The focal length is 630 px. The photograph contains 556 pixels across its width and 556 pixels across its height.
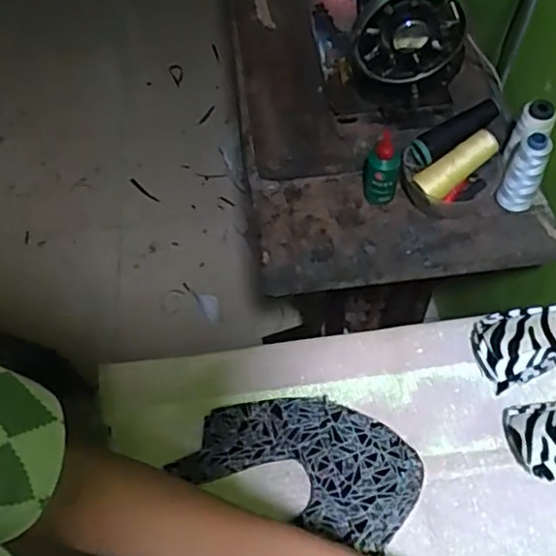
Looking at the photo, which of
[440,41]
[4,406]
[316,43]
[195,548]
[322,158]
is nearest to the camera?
[4,406]

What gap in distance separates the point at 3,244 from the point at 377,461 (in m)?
1.614

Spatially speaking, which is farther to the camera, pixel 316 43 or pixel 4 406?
pixel 316 43

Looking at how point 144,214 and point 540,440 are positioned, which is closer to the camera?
point 540,440

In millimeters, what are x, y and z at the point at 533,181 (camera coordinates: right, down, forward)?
(319, -120, 785)

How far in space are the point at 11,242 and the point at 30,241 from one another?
7.6 centimetres

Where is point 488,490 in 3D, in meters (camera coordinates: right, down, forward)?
(0.213, 0.215, 0.638)

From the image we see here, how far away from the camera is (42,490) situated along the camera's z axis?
0.371m

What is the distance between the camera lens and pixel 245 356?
73.1cm

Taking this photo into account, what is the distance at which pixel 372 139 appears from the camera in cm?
87.7

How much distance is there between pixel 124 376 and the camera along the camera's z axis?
28.20 inches

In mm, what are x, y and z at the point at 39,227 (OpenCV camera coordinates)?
(-723, -154, 1905)

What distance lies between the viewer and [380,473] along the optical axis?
61.6 centimetres

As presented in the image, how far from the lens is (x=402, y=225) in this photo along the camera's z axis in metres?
0.829

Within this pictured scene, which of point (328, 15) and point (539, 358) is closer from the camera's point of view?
point (539, 358)

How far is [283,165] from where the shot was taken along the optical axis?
872 millimetres

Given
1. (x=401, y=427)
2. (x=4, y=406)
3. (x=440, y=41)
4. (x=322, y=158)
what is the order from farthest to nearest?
(x=322, y=158)
(x=440, y=41)
(x=401, y=427)
(x=4, y=406)

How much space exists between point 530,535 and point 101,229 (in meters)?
1.542

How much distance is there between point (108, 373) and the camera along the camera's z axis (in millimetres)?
719

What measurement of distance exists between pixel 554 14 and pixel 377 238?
0.404 m

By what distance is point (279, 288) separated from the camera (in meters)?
0.815

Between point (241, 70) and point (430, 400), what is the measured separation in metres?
0.619

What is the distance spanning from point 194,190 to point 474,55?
111.1 centimetres
